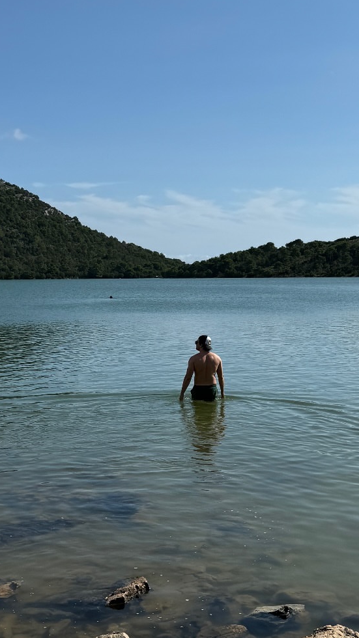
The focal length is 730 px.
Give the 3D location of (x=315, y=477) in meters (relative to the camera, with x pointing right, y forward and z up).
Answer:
(2.70, 14.90, -3.24)

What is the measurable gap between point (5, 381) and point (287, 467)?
15482 mm

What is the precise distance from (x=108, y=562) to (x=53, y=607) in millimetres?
1515

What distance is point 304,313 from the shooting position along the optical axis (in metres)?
70.9

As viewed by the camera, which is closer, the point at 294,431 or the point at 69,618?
the point at 69,618

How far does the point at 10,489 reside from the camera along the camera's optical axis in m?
14.2

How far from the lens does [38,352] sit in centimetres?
3838

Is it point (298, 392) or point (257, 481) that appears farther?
point (298, 392)

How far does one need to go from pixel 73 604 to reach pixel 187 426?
11.3m

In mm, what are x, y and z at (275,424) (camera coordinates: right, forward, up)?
(2626, 20326, -2975)

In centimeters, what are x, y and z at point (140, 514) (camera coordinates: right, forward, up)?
(-71, 1284, -349)

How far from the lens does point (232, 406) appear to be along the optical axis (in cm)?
2311

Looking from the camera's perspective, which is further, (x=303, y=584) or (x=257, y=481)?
(x=257, y=481)

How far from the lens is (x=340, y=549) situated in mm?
11101

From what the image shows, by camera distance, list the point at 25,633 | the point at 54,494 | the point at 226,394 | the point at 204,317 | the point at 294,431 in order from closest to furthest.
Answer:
the point at 25,633 → the point at 54,494 → the point at 294,431 → the point at 226,394 → the point at 204,317

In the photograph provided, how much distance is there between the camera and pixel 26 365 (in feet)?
108

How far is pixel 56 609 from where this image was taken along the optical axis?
9147 millimetres

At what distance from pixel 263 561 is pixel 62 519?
145 inches

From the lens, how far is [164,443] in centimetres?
1833

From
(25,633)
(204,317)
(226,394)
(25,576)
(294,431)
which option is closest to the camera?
(25,633)

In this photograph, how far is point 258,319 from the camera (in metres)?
63.7

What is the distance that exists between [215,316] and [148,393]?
4411cm

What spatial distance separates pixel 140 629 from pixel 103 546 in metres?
2.71
